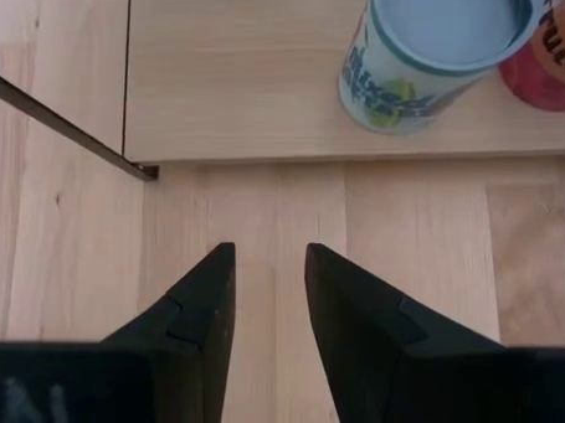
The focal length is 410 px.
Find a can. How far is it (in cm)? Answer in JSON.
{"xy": [446, 25], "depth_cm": 16.1}
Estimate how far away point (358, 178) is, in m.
0.279
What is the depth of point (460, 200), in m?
0.270
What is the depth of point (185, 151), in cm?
24.4
